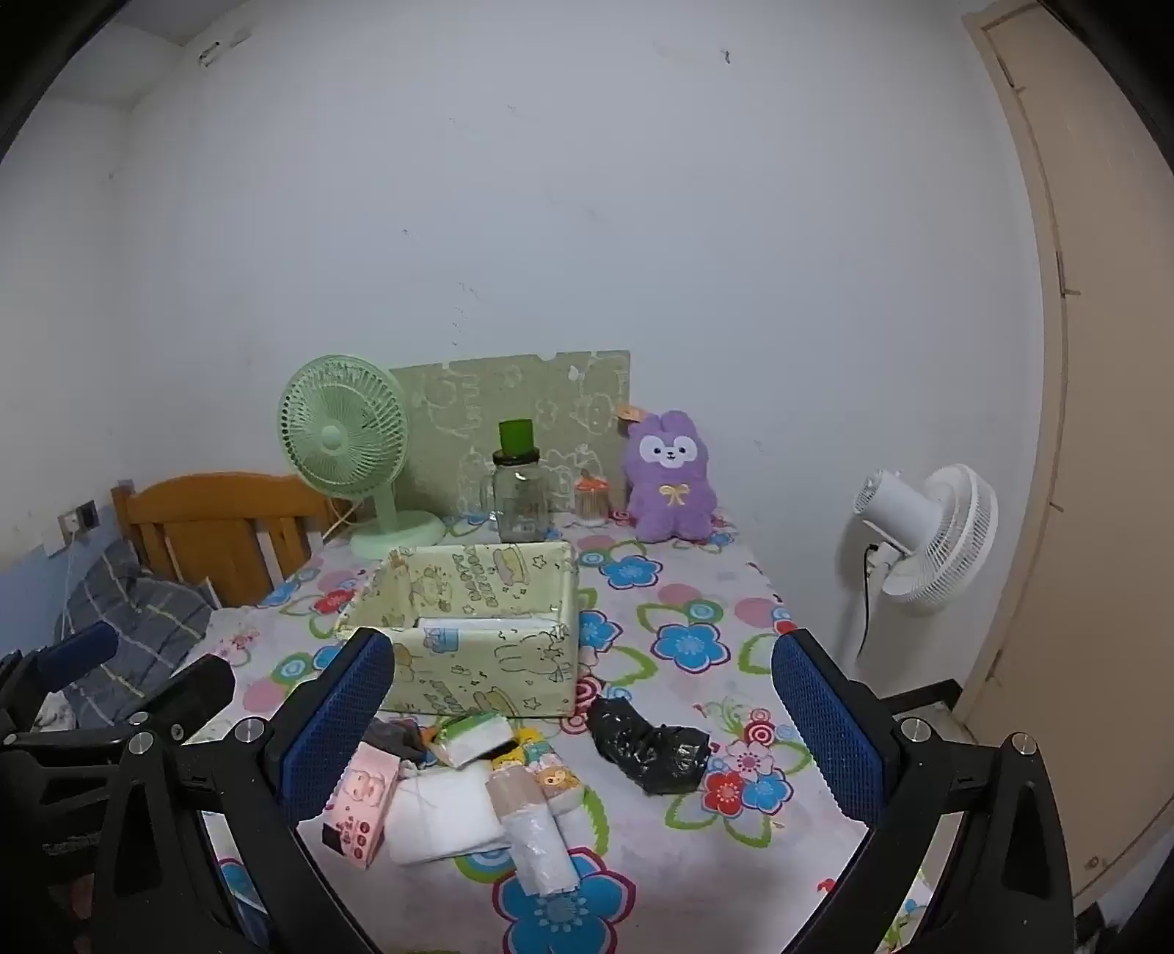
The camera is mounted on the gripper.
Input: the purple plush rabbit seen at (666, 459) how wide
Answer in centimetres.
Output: 12.0 cm
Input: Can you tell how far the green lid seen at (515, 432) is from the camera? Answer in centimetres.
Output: 65.3 cm
